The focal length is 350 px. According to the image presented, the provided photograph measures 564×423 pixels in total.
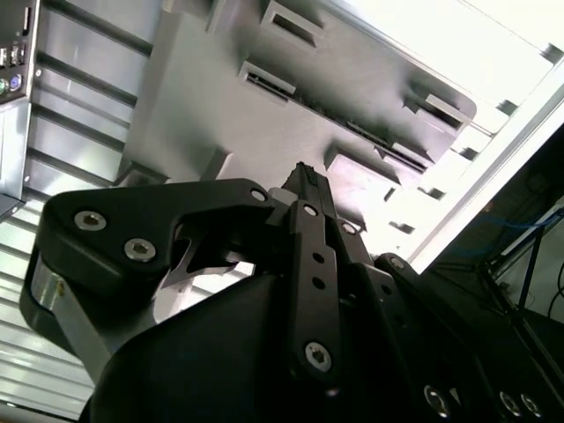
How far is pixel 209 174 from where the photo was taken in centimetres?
25.0

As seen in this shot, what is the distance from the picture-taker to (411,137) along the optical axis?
256 millimetres

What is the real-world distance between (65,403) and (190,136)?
1.494 ft

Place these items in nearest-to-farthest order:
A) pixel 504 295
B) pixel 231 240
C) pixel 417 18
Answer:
pixel 231 240 < pixel 417 18 < pixel 504 295

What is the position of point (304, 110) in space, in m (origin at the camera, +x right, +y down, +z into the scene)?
(0.017, -0.070, 0.249)

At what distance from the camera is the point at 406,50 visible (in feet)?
0.752

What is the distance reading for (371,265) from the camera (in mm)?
115

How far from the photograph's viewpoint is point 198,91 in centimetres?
24.4

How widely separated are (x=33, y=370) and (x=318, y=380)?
53.1cm

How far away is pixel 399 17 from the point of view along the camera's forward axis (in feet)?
0.719

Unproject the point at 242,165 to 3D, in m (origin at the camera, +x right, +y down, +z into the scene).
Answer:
(-0.030, -0.034, 0.272)

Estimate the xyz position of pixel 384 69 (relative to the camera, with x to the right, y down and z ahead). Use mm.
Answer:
(69, -93, 232)

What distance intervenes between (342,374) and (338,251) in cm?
5.5

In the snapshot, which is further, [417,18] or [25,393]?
[25,393]

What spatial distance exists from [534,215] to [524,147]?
45.40 inches

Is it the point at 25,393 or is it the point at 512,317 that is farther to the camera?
the point at 512,317

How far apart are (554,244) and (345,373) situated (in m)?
1.469

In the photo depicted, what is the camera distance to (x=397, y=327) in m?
0.082

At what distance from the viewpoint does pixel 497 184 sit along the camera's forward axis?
0.915 feet

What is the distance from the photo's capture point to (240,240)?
117 millimetres

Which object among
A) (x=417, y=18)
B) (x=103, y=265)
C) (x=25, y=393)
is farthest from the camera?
(x=25, y=393)

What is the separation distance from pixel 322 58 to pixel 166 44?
0.103m

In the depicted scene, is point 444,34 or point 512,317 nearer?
point 444,34
